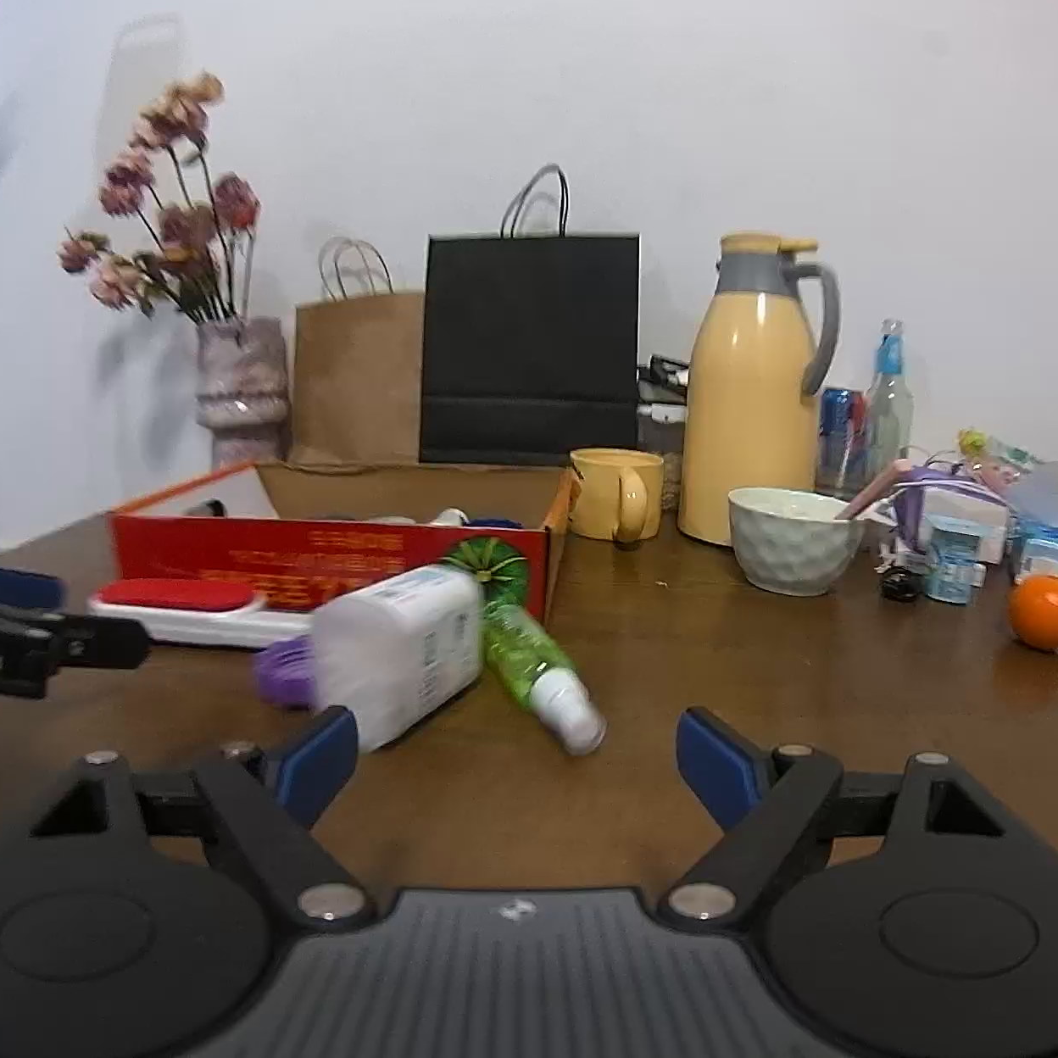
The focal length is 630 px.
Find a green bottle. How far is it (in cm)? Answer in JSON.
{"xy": [525, 658], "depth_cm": 30.7}
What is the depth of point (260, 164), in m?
0.76
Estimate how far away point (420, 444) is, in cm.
74.5
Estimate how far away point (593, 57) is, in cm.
64.5
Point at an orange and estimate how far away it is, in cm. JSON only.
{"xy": [1043, 604], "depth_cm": 34.4}
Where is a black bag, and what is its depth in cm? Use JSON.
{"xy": [529, 321], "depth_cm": 67.8}
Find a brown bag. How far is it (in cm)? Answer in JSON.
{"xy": [359, 348], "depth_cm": 76.6}
